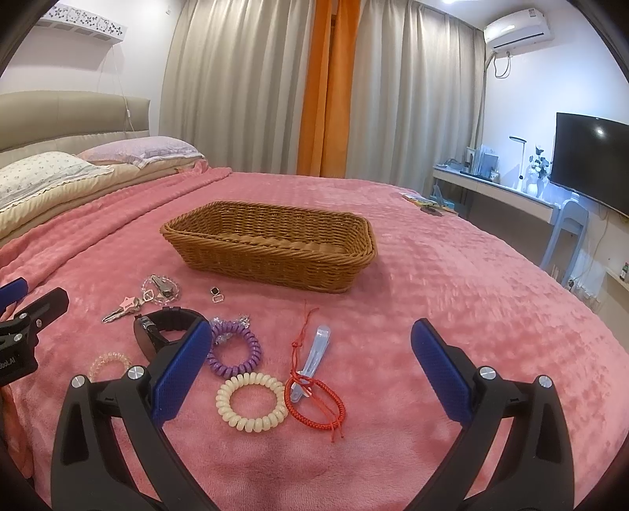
Q: Say how far the black watch strap @ <165, 326> is from the surface at <490, 104>. Use m.
A: 2.81
Q: Which is closer to where the photo was taken from, the surface at <485, 204> or the brown woven wicker basket @ <275, 259>?
A: brown woven wicker basket @ <275, 259>
Q: Depth estimate for the surface at <486, 133>, please. Use m.
A: 1.70
